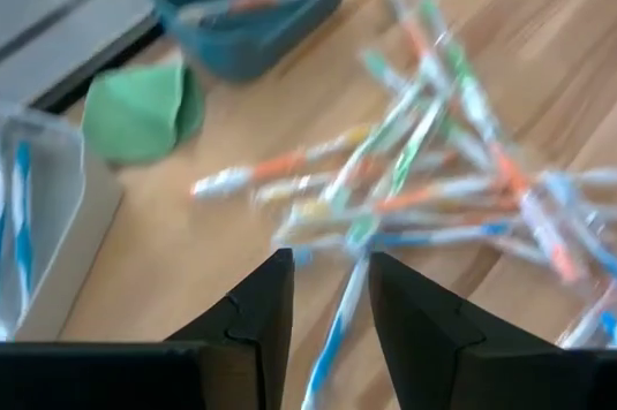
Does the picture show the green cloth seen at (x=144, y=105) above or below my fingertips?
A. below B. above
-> B
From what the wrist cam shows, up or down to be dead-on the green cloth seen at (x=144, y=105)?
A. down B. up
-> B
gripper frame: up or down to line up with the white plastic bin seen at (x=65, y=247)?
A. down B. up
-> A
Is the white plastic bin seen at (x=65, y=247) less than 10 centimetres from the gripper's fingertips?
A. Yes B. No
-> B
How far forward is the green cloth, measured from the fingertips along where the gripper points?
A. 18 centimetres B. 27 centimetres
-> B
